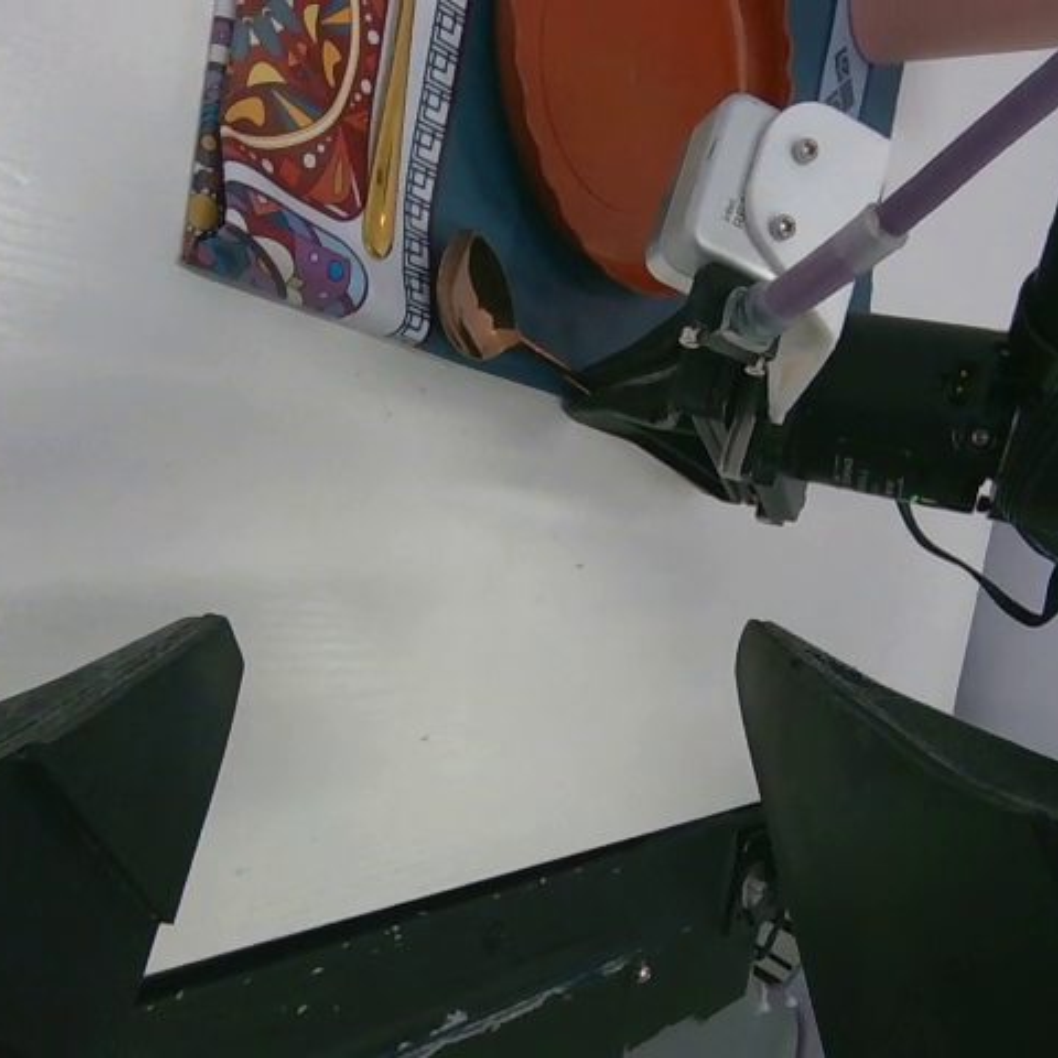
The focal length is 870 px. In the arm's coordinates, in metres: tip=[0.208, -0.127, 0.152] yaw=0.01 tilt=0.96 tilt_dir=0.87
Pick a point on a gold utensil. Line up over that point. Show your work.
Gold utensil: pixel (380, 219)
Where the gripper would land: (159, 511)
Gap right in the image ≈ 0.075 m
Gap up in the image ≈ 0.089 m
Image right, in the arm's axes = (cos(yaw), sin(yaw)) = (cos(0.01), sin(0.01)) = (1.000, 0.010)
Image up, in the arm's axes = (-sin(yaw), cos(yaw)) = (-0.010, 1.000)
Move = gap right · image right + gap up · image up = 0.075 · (1.000, 0.010) + 0.089 · (-0.010, 1.000) = (0.074, 0.090) m
New position = tip + move = (0.208, -0.127) + (0.074, 0.090) = (0.282, -0.037) m
Length of the move = √(0.074² + 0.090²) = 0.117 m
Lined up already (within 0.02 m)? 0.117 ≥ 0.02, so no
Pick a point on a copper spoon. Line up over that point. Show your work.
Copper spoon: pixel (472, 287)
Where the gripper would land: (159, 511)
Gap right in the image ≈ 0.109 m
Gap up in the image ≈ 0.069 m
Image right, in the arm's axes = (cos(yaw), sin(yaw)) = (cos(0.01), sin(0.01)) = (1.000, 0.010)
Image up, in the arm's axes = (-sin(yaw), cos(yaw)) = (-0.010, 1.000)
Move = gap right · image right + gap up · image up = 0.109 · (1.000, 0.010) + 0.069 · (-0.010, 1.000) = (0.108, 0.070) m
New position = tip + move = (0.208, -0.127) + (0.108, 0.070) = (0.316, -0.057) m
Length of the move = √(0.108² + 0.070²) = 0.129 m
Lined up already (within 0.02 m)? 0.129 ≥ 0.02, so no
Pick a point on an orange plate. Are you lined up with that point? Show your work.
Orange plate: pixel (611, 82)
Where the gripper would land: (159, 511)
Gap right in the image ≈ 0.192 m
Gap up in the image ≈ 0.153 m
Image right, in the arm's axes = (cos(yaw), sin(yaw)) = (cos(0.01), sin(0.01)) = (1.000, 0.010)
Image up, in the arm's axes = (-sin(yaw), cos(yaw)) = (-0.010, 1.000)
Move = gap right · image right + gap up · image up = 0.192 · (1.000, 0.010) + 0.153 · (-0.010, 1.000) = (0.190, 0.155) m
New position = tip + move = (0.208, -0.127) + (0.190, 0.155) = (0.398, 0.028) m
Length of the move = √(0.190² + 0.155²) = 0.245 m
Lined up (within 0.02 m)? 0.245 ≥ 0.02, so no
